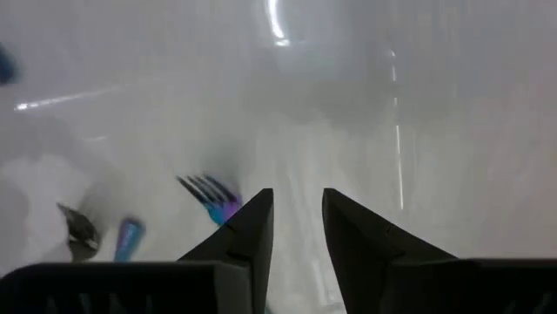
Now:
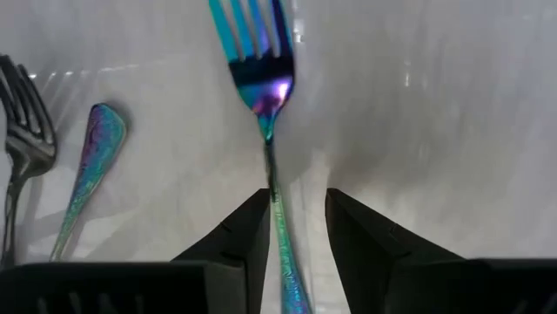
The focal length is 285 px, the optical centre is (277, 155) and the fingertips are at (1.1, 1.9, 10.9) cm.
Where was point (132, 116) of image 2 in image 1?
[145, 225]
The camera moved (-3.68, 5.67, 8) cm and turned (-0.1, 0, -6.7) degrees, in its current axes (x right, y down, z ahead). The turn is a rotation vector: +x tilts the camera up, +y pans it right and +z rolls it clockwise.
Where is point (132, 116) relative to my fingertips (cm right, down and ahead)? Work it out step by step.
In image 1: (145, 225)
Lens distortion: small
Without the rotation = (145, 225) rotated by (0.1, 0, 6.7) degrees = (138, 209)
Shift in y = 209 − 116 = 93 px
Pixels from centre = 209 − 155 = 54 px
Depth = (focal length × move down − pixels from centre × move ahead) / shift = (285 × 5.67 − 54 × 8) / 93 = (1615.95 − 432) / 93 = 1183.95 / 93 = 12.7 cm
Right of the camera = (x − centre x) × depth / focal length = (132 − 277) × 12.7 / 285 = -6.5 cm
Down from the camera = (y − centre y) × depth / focal length = (116 − 155) × 12.7 / 285 = -1.7 cm
From the fingertips = (right, down, depth) − fingertips = (-6.5, -1.7, 12.7) − (1.1, 1.9, 10.9) = (-7.6, -3.6, 1.8) cm
Would closing now pinch that exact spot? no
